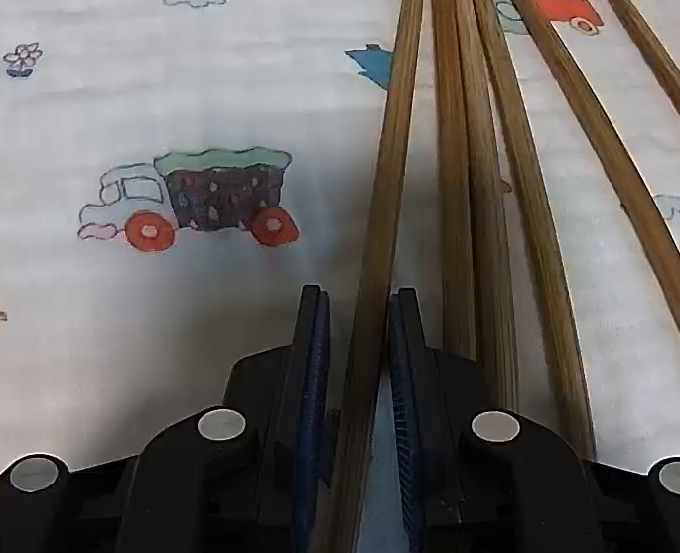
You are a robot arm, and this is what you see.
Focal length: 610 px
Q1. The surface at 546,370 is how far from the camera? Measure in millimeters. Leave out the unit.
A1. 129

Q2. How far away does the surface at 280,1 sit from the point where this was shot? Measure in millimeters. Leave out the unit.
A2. 176

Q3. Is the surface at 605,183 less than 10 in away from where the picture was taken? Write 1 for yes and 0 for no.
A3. 1

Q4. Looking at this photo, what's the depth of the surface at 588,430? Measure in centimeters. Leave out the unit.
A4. 12.2

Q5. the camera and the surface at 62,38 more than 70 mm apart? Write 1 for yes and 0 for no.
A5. 1

